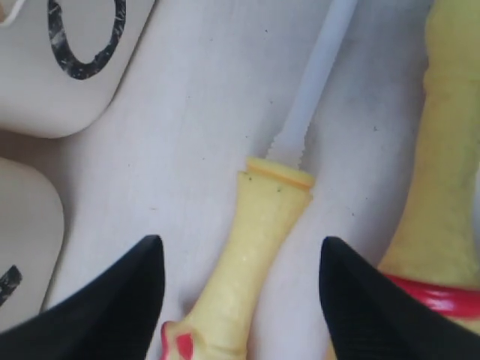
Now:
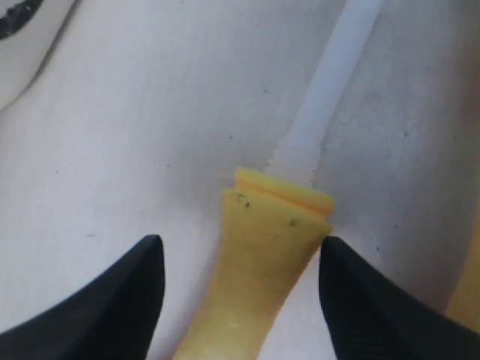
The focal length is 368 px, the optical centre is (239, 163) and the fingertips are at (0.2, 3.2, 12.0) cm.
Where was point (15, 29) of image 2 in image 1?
[100, 68]
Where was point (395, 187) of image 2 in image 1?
[366, 169]
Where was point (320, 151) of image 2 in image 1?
[304, 143]
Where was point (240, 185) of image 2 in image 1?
[247, 167]
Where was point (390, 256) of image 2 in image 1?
[362, 220]
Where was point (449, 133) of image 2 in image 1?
[408, 128]
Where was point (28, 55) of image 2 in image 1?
[107, 84]
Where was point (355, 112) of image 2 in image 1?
[338, 114]
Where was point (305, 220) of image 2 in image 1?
[293, 192]
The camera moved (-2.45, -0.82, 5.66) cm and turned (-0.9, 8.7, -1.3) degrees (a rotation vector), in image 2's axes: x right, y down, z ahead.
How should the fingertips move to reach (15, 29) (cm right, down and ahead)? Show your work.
Match in image 1: (100, 68)
Lens distortion: small
Corrected for the turn = (100, 68) rotated by (0.9, -8.7, 1.3) degrees = (33, 51)
Disparity in y = 51 - 29 = 22 px
Pixels from centre = 51 - 163 = -112 px
Depth = (focal length × move down - pixels from centre × move ahead) / disparity = (368 × (-0.82) - (-112) × 5.66) / 22 = (-301.76 - (-633.92)) / 22 = 332.16 / 22 = 15.1 cm
Right of the camera = (x - centre x) × depth / focal length = (15 - 239) × 15.1 / 368 = -9.2 cm
Down from the camera = (y - centre y) × depth / focal length = (29 - 163) × 15.1 / 368 = -5.5 cm
From the fingertips = (right, down, depth) - fingertips = (-9.2, -5.5, 15.1) - (0.2, 3.2, 12.0) = (-9.4, -8.7, 3.1) cm
Between the fingers? no
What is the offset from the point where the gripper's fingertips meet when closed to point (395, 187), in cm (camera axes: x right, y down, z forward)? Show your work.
Match in image 1: (366, 169)
Lens distortion: small
Corrected for the turn = (366, 169) rotated by (0.9, -8.7, 1.3) degrees = (306, 165)
Disparity in x = 306 - 395 = -89 px
Pixels from centre = 306 - 239 = 67 px
Depth = (focal length × move right - pixels from centre × move ahead) / disparity = (368 × (-2.45) - 67 × 5.66) / (-89) = (-901.6 - 379.22) / (-89) = -1280.82 / (-89) = 14.4 cm
Right of the camera = (x - centre x) × depth / focal length = (395 - 239) × 14.4 / 368 = 6.1 cm
Down from the camera = (y - centre y) × depth / focal length = (187 - 163) × 14.4 / 368 = 0.9 cm
From the fingertips = (right, down, depth) - fingertips = (6.1, 0.9, 14.4) - (0.2, 3.2, 12.0) = (5.9, -2.3, 2.4) cm
Between the fingers? no
